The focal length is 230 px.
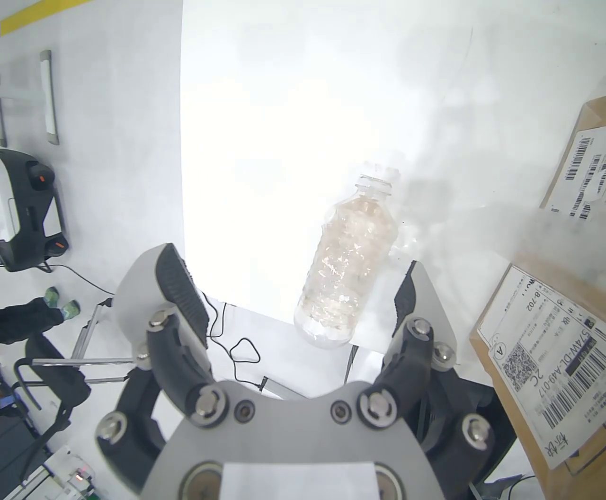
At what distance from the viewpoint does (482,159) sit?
188 millimetres

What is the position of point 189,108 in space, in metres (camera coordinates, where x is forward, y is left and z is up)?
(0.254, 0.122, 0.167)

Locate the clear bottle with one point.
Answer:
[349, 266]

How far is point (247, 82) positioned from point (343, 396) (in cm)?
27.8

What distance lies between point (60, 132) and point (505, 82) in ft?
6.188

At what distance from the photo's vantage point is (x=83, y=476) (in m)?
2.838

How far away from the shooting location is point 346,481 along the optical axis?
45mm

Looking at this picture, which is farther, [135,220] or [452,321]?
[135,220]

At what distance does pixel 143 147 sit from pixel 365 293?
3.992 feet

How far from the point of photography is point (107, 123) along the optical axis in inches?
41.15

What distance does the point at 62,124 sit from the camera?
114.7 cm

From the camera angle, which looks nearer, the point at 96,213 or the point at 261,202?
the point at 261,202

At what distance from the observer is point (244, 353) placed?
1216 mm

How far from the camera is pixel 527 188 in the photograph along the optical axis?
184 millimetres

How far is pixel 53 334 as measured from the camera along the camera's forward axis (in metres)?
1.946

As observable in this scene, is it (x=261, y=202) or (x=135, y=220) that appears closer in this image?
(x=261, y=202)

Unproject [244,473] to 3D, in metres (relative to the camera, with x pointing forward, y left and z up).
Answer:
(0.045, 0.011, -0.047)

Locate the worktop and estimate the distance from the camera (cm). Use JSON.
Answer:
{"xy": [284, 118], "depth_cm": 22.7}

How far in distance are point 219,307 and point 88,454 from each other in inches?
143.91
